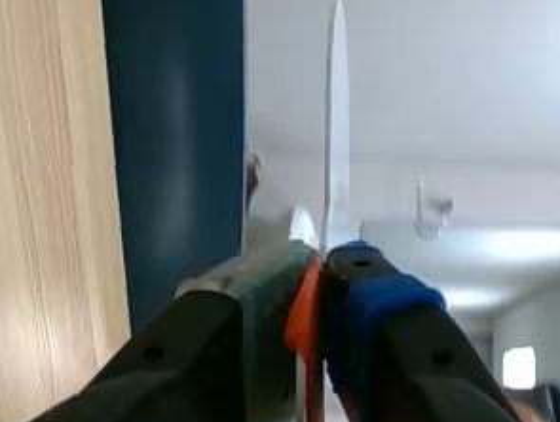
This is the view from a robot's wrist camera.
- The point at x=410, y=6 or the point at x=232, y=10: which one is nearer the camera? Answer in a sentence.
- Between the point at x=410, y=6 and the point at x=232, y=10, the lens is nearest to the point at x=232, y=10.
- What distance separates the point at x=186, y=210 from the camera? Answer in a sentence.
- The depth at the point at x=186, y=210 is 0.600 m.
- So how far away from us is the point at x=211, y=162 in this picture? Answer in a sentence.
- In camera coordinates, the point at x=211, y=162 has a depth of 0.606 m.
- Between the point at x=97, y=44 and the point at x=471, y=200, which is at greater depth? Answer in a sentence.
- Checking the point at x=97, y=44 against the point at x=471, y=200, the farther from the camera turns out to be the point at x=471, y=200.
